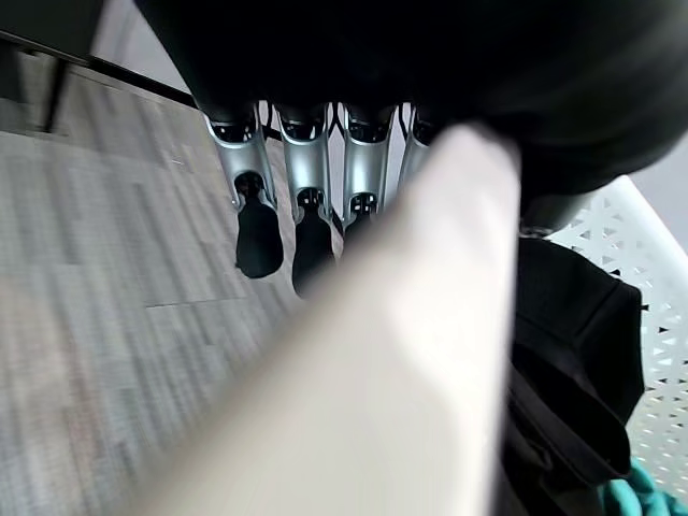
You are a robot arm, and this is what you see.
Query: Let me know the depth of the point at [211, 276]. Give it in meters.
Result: Roughly 0.97 m
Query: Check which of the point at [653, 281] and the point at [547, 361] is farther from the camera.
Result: The point at [653, 281]
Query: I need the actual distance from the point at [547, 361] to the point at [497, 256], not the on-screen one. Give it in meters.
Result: Roughly 0.09 m
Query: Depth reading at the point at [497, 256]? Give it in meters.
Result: Roughly 0.05 m
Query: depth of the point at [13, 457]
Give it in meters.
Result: Roughly 0.50 m
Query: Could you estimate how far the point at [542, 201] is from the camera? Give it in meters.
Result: Roughly 0.07 m
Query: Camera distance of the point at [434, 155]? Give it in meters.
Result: Roughly 0.06 m
